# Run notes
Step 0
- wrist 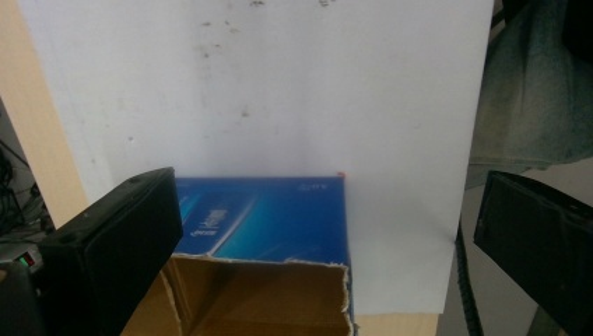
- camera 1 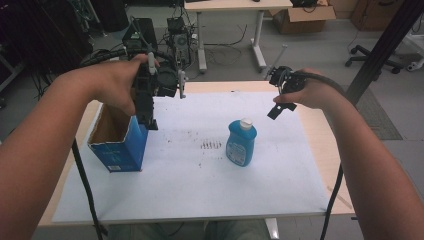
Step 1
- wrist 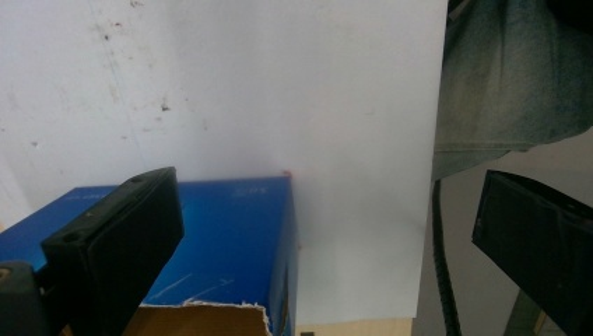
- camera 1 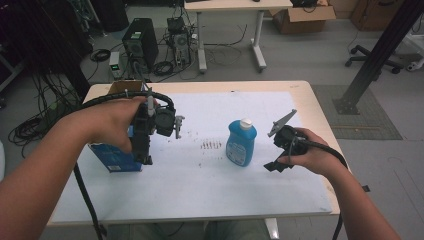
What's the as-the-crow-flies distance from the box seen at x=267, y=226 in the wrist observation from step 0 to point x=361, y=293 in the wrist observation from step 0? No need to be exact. ~0.24 metres
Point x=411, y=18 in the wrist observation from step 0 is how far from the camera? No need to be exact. I'd estimate 0.30 metres.
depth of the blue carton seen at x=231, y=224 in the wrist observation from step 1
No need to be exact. Depth: 0.25 metres.
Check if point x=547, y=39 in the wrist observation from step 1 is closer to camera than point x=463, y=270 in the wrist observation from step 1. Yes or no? Yes.
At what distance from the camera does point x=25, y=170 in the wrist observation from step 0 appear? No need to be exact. Roughly 1.35 metres.
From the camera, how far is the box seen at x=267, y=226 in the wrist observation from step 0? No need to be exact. 0.27 metres, roughly.
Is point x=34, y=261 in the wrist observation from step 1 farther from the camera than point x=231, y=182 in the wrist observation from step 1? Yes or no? No.
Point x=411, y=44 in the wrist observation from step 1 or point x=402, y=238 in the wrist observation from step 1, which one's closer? Going with point x=411, y=44 in the wrist observation from step 1.
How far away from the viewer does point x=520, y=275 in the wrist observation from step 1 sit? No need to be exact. 0.08 metres, roughly.
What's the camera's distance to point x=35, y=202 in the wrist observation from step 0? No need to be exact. Close to 1.40 metres.
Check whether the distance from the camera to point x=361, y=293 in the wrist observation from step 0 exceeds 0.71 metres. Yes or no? No.
